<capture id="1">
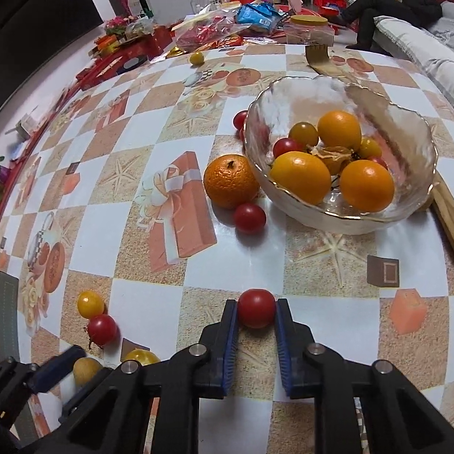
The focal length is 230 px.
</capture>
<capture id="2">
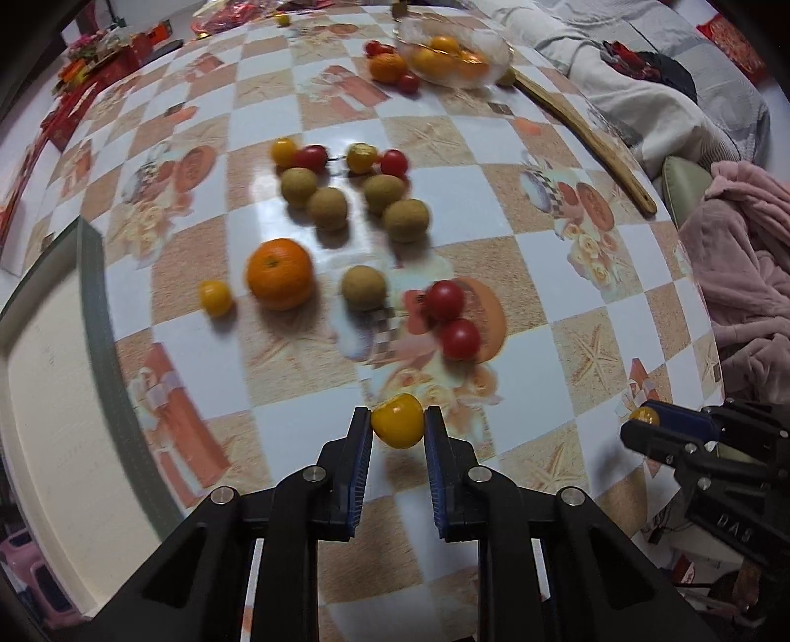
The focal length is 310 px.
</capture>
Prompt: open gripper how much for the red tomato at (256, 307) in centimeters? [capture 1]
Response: 2.0

